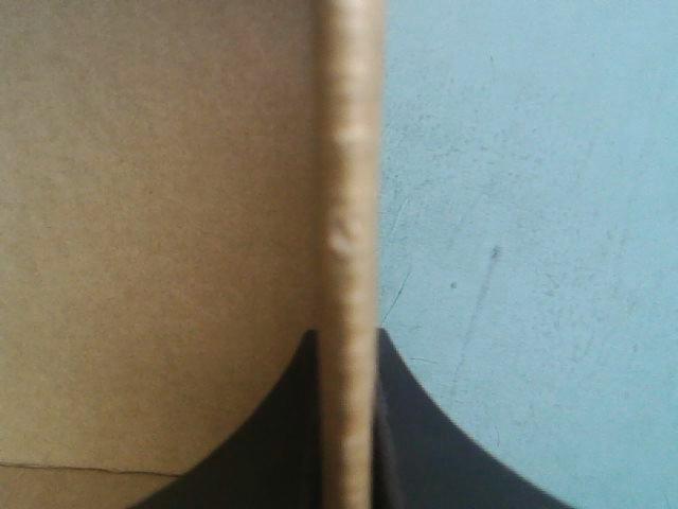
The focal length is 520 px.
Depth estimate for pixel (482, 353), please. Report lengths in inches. 14.0 inches, roughly.
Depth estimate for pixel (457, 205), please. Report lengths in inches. 14.6 inches, roughly.
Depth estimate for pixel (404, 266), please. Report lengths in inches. 14.3 inches, roughly.
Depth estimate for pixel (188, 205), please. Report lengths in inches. 6.7 inches, roughly.
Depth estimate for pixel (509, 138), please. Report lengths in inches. 15.0 inches, roughly.
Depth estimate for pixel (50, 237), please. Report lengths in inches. 6.8 inches, roughly.
